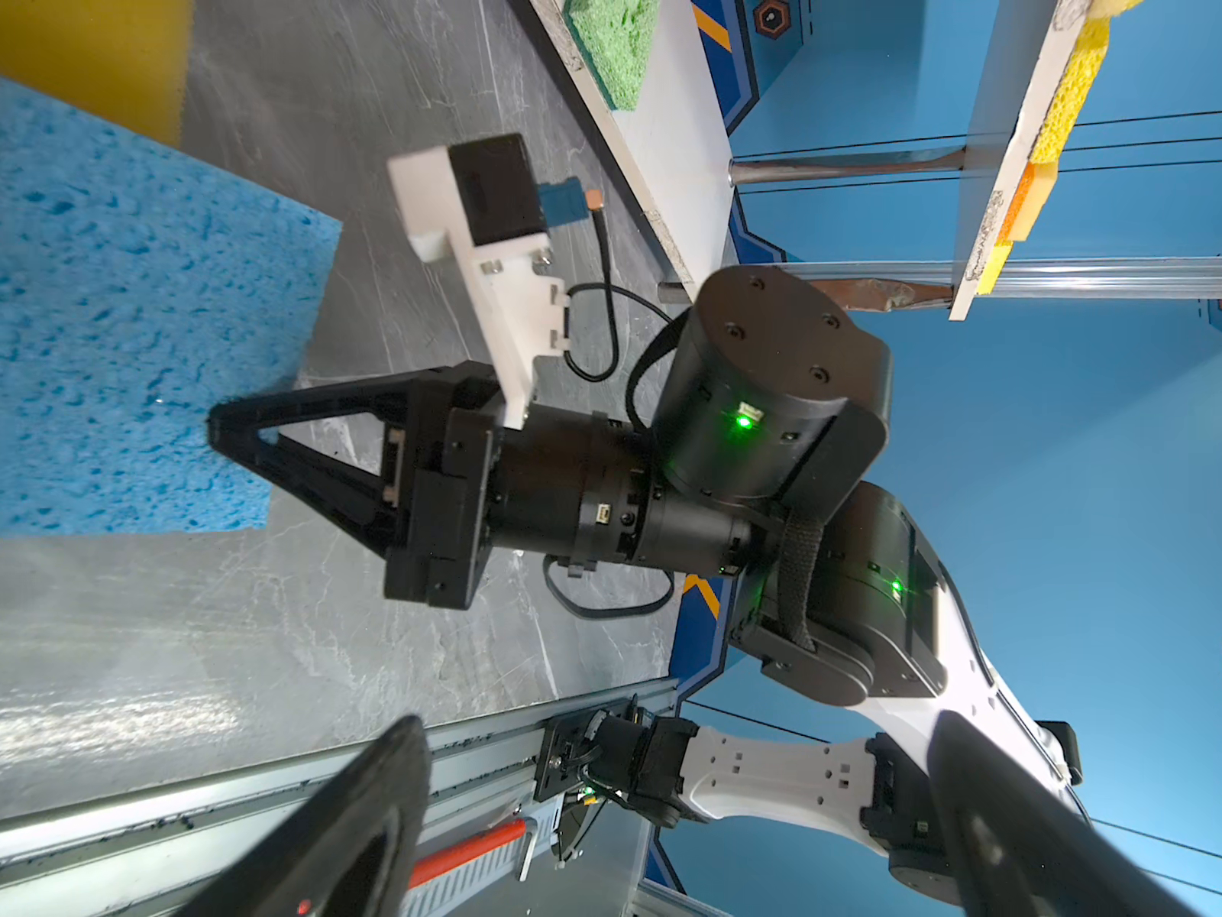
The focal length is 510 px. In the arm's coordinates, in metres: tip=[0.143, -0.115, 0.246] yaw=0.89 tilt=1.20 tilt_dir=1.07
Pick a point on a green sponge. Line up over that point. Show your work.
Green sponge: pixel (620, 74)
Where the gripper would land: (67, 542)
Offset right in the image ~ 0.292 m
Offset up in the image ~ 0.200 m
Image right, in the arm's axes = (cos(yaw), sin(yaw)) = (cos(0.89), sin(0.89)) = (0.629, 0.777)
Image up, in the arm's axes = (-sin(yaw), cos(yaw)) = (-0.777, 0.629)
Move = offset right * image right + offset up * image up = 0.292 * (0.629, 0.777) + 0.200 * (-0.777, 0.629) = (0.028, 0.353) m
New position = tip + move = (0.143, -0.115) + (0.028, 0.353) = (0.171, 0.238) m
Length of the move = sqrt(0.028**2 + 0.353**2) = 0.354 m
Lined up before moving (within 0.02 m)? 0.354 >= 0.02, so no
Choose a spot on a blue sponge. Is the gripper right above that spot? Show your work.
Blue sponge: pixel (147, 275)
Where the gripper would land: (67, 542)
Offset right in the image ~ 0.027 m
Offset up in the image ~ 0.077 m
Image right, in the arm's axes = (cos(yaw), sin(yaw)) = (cos(0.89), sin(0.89)) = (0.629, 0.777)
Image up, in the arm's axes = (-sin(yaw), cos(yaw)) = (-0.777, 0.629)
Move = offset right * image right + offset up * image up = 0.027 * (0.629, 0.777) + 0.077 * (-0.777, 0.629) = (-0.043, 0.069) m
New position = tip + move = (0.143, -0.115) + (-0.043, 0.069) = (0.100, -0.046) m
Length of the move = sqrt((-0.043)**2 + 0.069**2) = 0.081 m
Lined up (within 0.02 m)? 0.081 >= 0.02, so no
